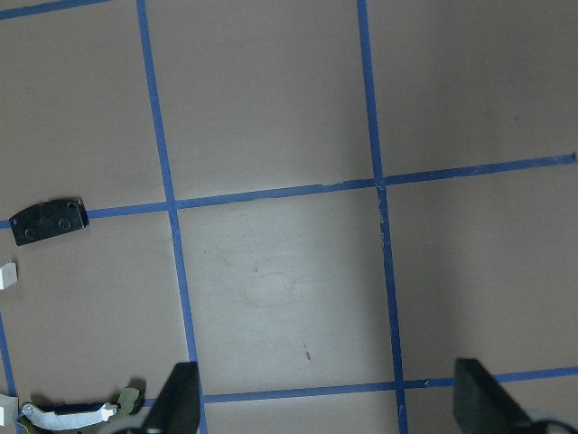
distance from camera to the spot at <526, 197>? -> 45.7 cm
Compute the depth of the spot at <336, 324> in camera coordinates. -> 48.9 cm
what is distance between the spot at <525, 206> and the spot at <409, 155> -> 13.8 cm
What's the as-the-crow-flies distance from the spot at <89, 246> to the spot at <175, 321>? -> 13.6 cm
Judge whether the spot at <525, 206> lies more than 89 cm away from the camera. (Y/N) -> N
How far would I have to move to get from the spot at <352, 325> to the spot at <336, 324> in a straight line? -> 1.9 cm
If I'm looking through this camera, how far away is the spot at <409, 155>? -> 46.2 cm
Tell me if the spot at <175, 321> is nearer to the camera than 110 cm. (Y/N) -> Y
